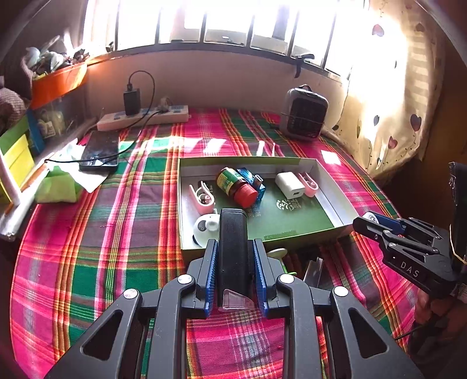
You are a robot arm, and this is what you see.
Comparing the white charger with the black adapter, the nearer to the camera is the white charger.
The scene depth at the phone is 280 millimeters.
The distance from the white charger near column 287, row 182 to the black adapter near column 132, row 99 is 417 millimeters.
The white charger is approximately 46 millimeters in width.
